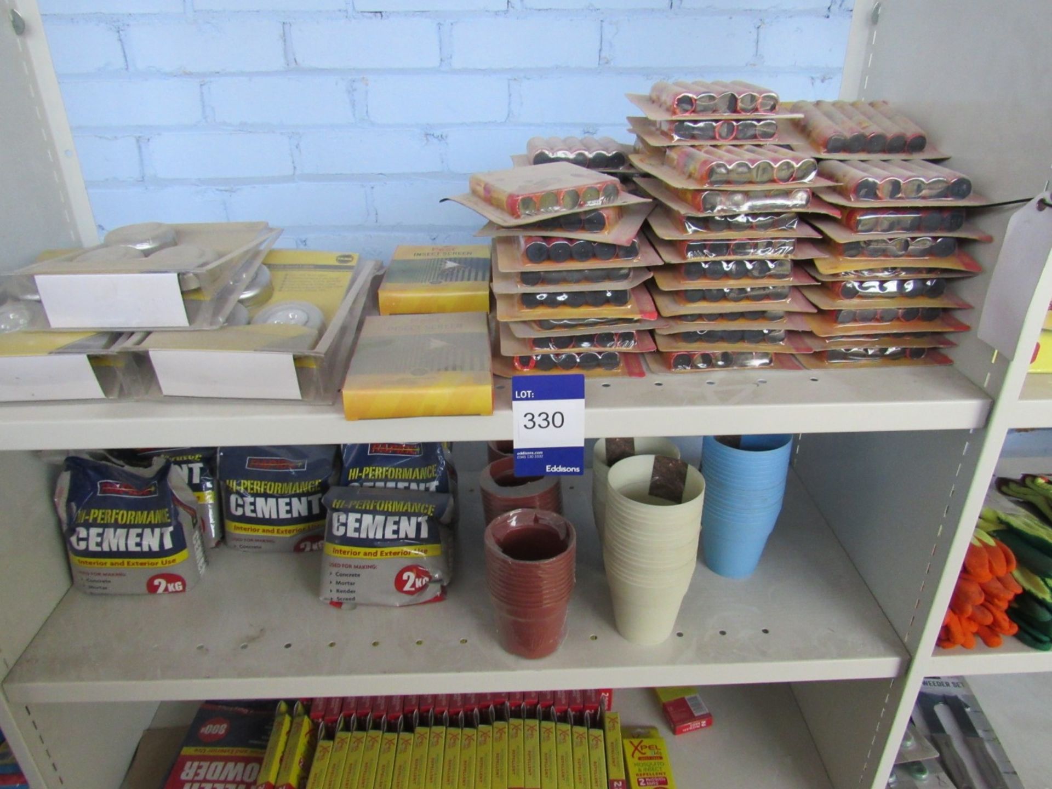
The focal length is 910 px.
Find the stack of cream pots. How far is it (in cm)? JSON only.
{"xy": [650, 541], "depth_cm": 101.7}
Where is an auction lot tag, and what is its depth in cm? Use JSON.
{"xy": [548, 424], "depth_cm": 92.2}
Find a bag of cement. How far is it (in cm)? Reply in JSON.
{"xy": [129, 527], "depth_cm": 116.9}
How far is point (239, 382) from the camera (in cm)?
92.7
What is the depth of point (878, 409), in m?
0.921
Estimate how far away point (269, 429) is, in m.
0.919
